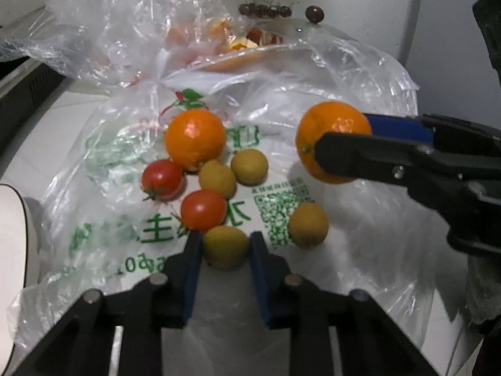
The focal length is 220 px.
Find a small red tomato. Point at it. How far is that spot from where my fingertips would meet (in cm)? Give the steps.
Where the fingertips would meet: pixel (223, 240), depth ≈ 13.1 cm
Small red tomato: pixel (163, 179), depth ≈ 14.1 cm
Ahead = object depth − fingertip depth = 14.1 − 13.1 = 1.0 cm
Right of the fingertips ≈ -3.9 cm
Down from the fingertips ≈ -3.6 cm
Total distance = √(ahead² + right² + down²) = √(1.0² + (-3.9)² + (-3.6)²) = 5.4 cm
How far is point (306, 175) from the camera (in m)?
0.167
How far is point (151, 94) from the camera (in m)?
0.168
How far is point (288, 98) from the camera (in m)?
0.169
